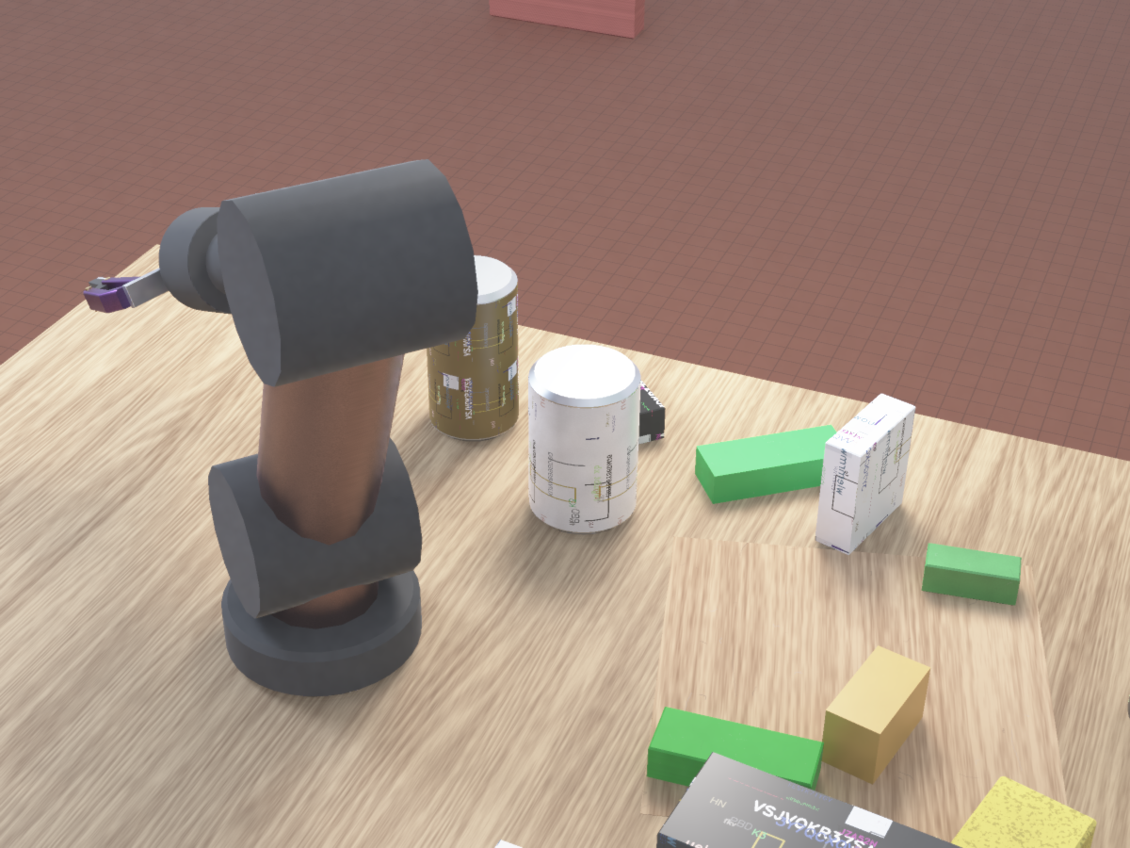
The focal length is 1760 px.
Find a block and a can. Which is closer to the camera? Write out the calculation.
Block: pixel (875, 714), depth ≈ 98.8 cm
Can: pixel (479, 364), depth ≈ 123.7 cm
Comparison: 98.8 < 123.7
Closer: block
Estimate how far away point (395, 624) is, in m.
1.057
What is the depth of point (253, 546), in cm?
99.0
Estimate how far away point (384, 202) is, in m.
0.835
